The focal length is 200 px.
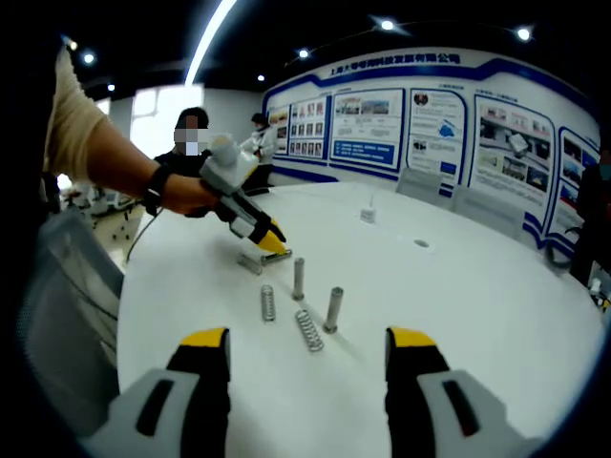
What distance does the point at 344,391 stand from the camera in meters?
0.137

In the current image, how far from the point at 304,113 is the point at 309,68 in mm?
954

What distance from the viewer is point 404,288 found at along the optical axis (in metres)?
0.279

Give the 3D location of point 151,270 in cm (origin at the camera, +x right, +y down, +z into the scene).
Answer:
(-27.1, 5.9, 26.5)

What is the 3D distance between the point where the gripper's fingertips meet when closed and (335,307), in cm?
6.9

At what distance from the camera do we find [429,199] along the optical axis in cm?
167.6

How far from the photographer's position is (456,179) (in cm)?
156.2

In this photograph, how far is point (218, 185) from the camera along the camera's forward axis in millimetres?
253

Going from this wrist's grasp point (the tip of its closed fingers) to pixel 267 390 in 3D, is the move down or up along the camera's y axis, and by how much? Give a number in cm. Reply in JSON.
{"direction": "down", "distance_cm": 7.2}

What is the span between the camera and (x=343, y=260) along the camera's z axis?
0.349 meters

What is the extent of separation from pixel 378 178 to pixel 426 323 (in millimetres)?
2439

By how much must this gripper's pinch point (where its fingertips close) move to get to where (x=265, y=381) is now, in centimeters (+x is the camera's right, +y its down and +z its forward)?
(-4.2, 6.8, 1.7)

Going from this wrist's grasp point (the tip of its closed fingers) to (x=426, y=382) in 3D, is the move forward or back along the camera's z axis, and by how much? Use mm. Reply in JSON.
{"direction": "back", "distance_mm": 75}

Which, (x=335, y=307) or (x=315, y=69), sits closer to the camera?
(x=335, y=307)

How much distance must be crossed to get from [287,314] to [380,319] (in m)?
0.114

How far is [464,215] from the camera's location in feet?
2.553

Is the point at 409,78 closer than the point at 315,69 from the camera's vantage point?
Yes

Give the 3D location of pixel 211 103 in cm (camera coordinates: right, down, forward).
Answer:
(-223.6, -305.8, 348.8)

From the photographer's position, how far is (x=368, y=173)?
247.4 cm

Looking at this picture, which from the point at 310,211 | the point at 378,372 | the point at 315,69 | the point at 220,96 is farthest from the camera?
the point at 220,96

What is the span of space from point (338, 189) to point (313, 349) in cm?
87.5

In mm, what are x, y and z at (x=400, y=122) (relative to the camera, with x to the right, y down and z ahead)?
(1060, -1311, 1875)

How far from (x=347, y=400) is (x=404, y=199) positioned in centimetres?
94.4

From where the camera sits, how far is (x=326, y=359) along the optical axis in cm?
17.1

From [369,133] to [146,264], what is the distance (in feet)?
8.659

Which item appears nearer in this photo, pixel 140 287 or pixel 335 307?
pixel 335 307

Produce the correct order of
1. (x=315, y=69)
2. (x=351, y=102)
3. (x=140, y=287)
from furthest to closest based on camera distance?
(x=315, y=69) → (x=351, y=102) → (x=140, y=287)
